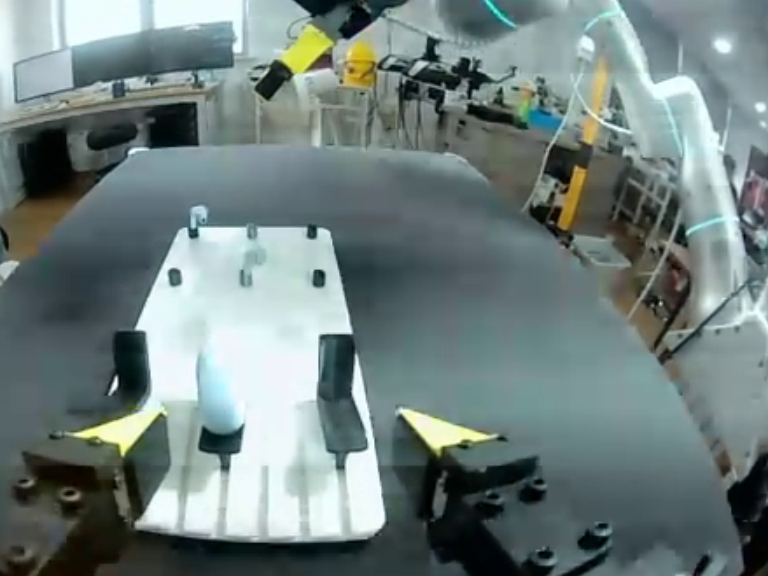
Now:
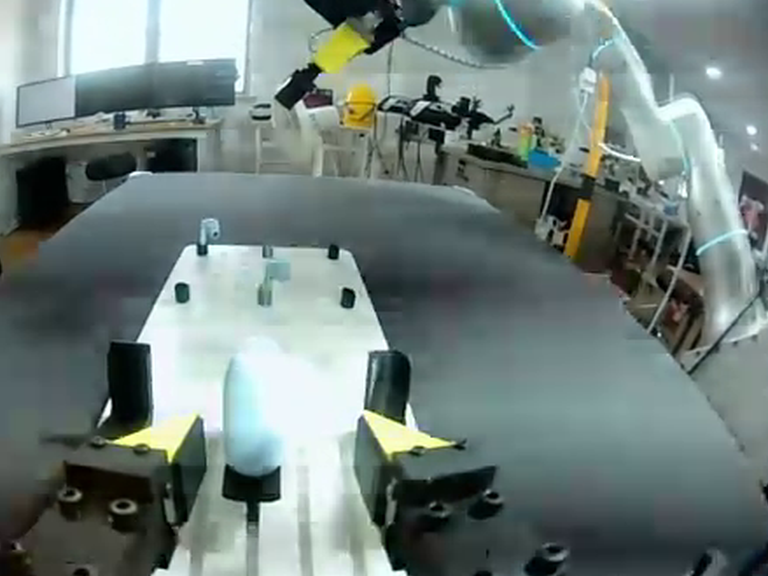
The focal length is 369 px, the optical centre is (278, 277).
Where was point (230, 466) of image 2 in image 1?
[205, 428]
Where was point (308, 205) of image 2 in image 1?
[297, 179]
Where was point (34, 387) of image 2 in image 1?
[52, 369]
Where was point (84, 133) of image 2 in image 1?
[84, 104]
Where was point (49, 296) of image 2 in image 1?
[59, 284]
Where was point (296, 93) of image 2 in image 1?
[273, 85]
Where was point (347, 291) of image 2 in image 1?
[318, 272]
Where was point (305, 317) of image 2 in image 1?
[280, 297]
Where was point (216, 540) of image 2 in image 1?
[196, 482]
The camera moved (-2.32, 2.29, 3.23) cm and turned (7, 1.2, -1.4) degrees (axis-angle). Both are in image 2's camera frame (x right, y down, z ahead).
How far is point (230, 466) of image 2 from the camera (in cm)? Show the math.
Match in image 1: (205, 428)
Lens distortion: too large to triangulate
Depth ≈ 11.9 cm
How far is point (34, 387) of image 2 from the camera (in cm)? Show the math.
Match in image 1: (52, 369)
Lens distortion: too large to triangulate
Depth ≈ 17.9 cm
